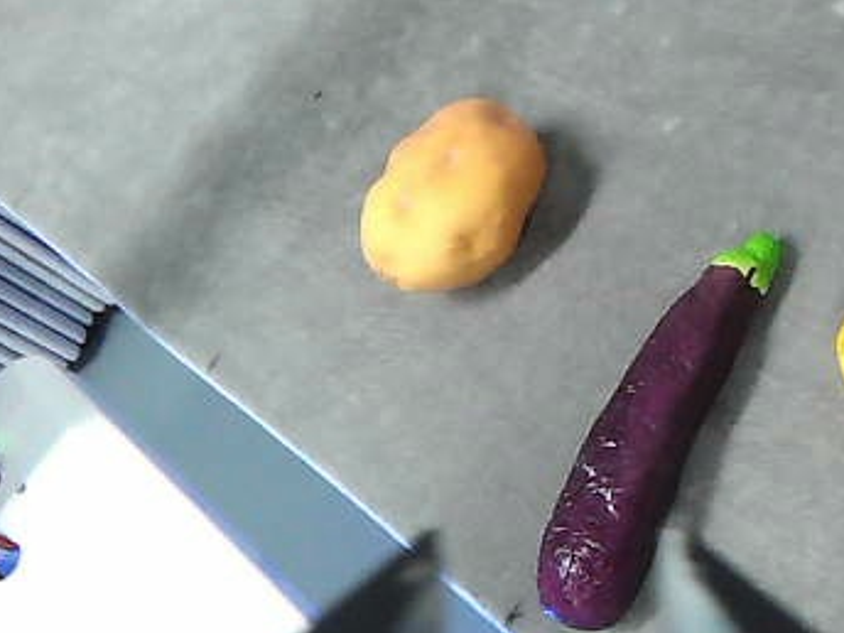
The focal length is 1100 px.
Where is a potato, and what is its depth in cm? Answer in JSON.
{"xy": [447, 209], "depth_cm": 46.2}
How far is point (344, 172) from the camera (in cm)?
56.2
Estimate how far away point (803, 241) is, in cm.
43.5
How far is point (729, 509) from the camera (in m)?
0.40
